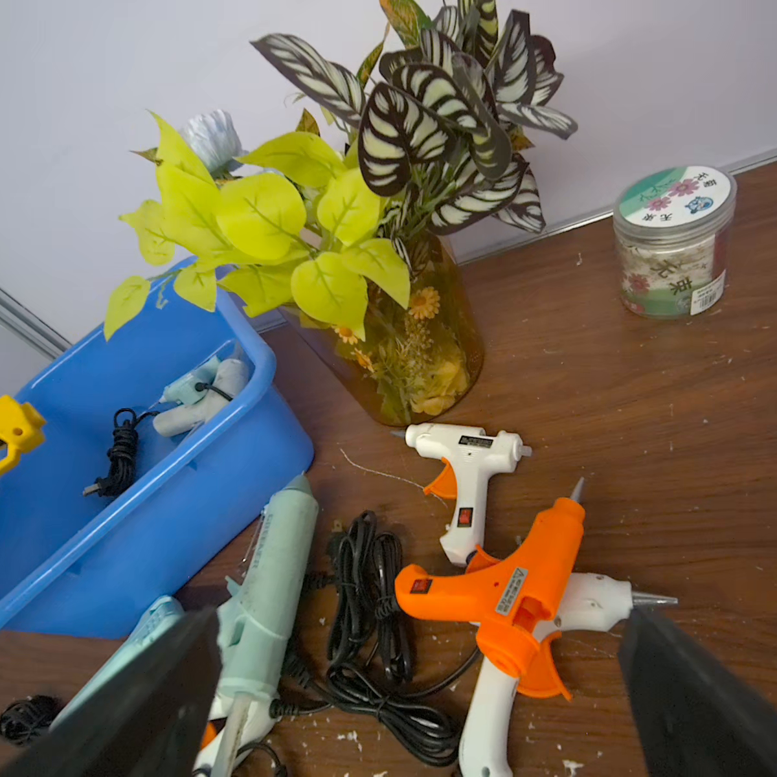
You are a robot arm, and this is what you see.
The left/right gap between the gripper fingers and the orange glue gun at <515, 586> measures 5.8 centimeters right.
The orange glue gun at <515, 586> lies ahead of the gripper tips, along the gripper axis, by 11.7 centimeters.
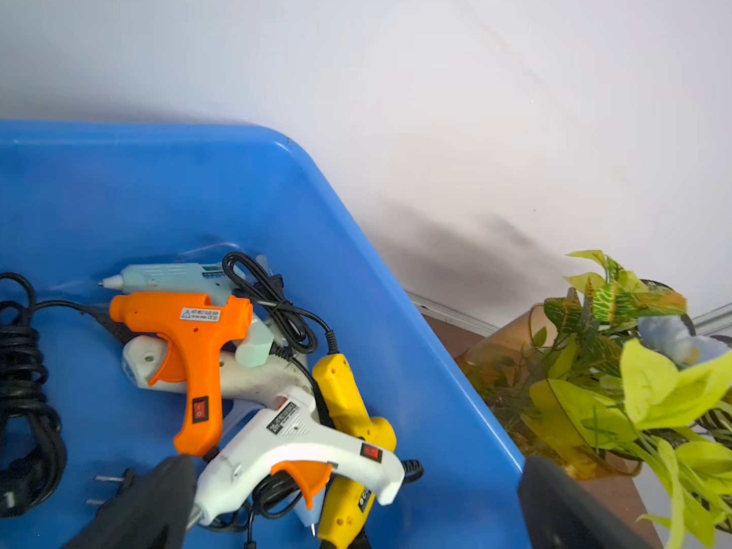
The left/right gap between the gripper fingers and the orange trigger at <308, 478> measures 2.6 centimeters left.
The orange trigger at <308, 478> lies ahead of the gripper tips, along the gripper axis, by 7.5 centimeters.
